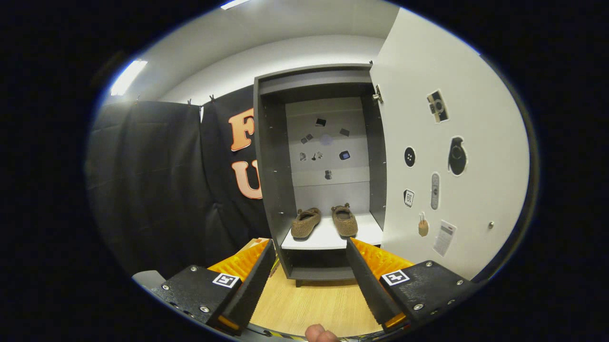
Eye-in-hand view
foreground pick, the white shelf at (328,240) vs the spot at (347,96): the white shelf at (328,240)
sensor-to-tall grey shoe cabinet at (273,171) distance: 50 cm
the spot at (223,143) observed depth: 95 cm
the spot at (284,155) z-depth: 62 cm
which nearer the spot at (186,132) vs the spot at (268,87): the spot at (268,87)
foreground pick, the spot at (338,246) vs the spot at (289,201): the spot at (338,246)
